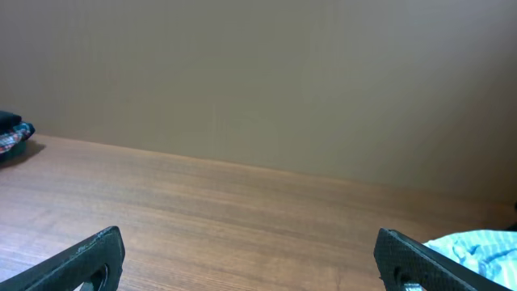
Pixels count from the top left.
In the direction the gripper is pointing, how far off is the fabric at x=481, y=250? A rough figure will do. Roughly 21cm
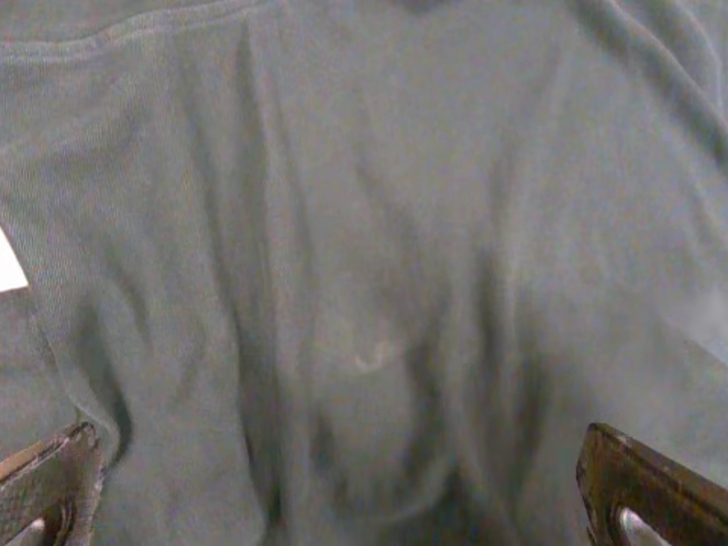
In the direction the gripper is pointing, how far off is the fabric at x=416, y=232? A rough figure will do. Roughly 16cm
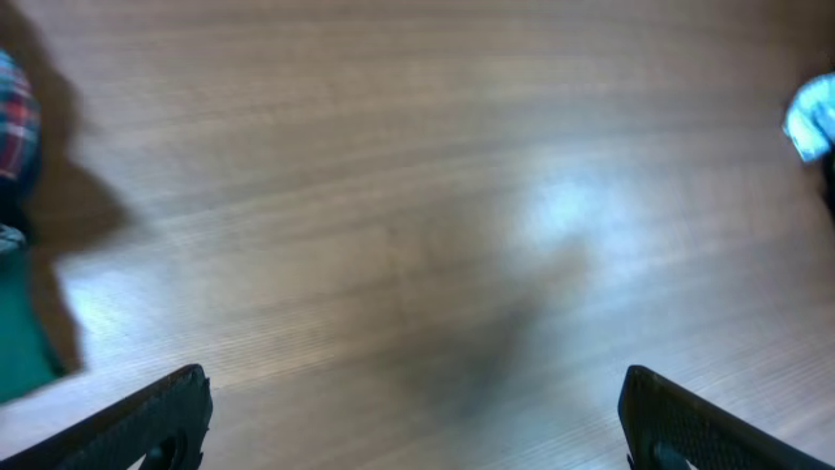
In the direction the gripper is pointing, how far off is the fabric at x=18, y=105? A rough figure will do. Roughly 19cm
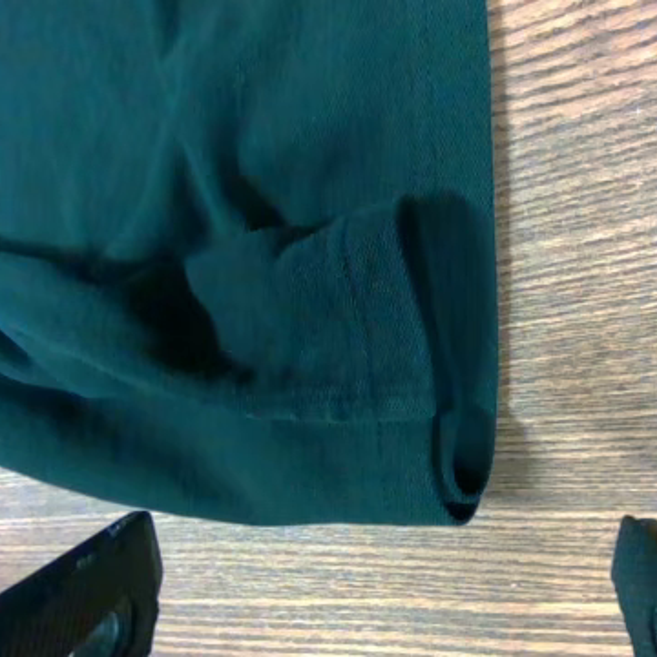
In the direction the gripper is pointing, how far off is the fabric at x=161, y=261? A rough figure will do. Roughly 10cm
